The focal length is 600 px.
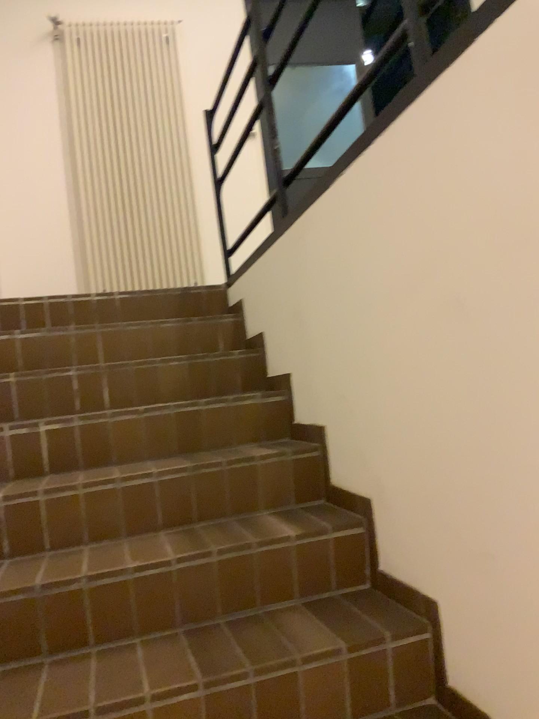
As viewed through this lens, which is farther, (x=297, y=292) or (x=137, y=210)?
(x=137, y=210)

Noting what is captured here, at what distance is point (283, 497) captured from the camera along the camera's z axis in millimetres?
1878

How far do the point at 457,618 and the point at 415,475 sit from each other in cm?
31

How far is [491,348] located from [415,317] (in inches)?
10.9

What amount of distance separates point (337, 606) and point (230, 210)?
3.00 meters

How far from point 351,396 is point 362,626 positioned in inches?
23.8

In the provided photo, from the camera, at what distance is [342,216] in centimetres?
165

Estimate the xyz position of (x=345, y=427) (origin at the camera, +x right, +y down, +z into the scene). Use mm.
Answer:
(226, 221, 1759)

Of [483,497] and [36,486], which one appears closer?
[483,497]

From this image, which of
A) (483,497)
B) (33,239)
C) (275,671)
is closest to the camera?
(483,497)

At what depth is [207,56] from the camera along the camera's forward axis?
421 centimetres

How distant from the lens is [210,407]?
6.87 ft

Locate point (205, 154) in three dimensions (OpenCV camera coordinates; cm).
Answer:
(-44, -136, 413)

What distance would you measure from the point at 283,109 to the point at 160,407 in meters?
3.26

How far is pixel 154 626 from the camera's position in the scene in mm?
1463

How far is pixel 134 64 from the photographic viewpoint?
4137 millimetres

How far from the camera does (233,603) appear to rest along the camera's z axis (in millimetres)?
1525

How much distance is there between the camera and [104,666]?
129 cm

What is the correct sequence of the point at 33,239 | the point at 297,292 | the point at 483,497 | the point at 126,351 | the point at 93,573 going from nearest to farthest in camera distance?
the point at 483,497 → the point at 93,573 → the point at 297,292 → the point at 126,351 → the point at 33,239

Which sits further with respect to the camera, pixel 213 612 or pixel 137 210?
pixel 137 210

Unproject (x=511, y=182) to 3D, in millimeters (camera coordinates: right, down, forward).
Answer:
(398, -277, 982)

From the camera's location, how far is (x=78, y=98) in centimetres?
409

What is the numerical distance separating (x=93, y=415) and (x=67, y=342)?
0.57 meters
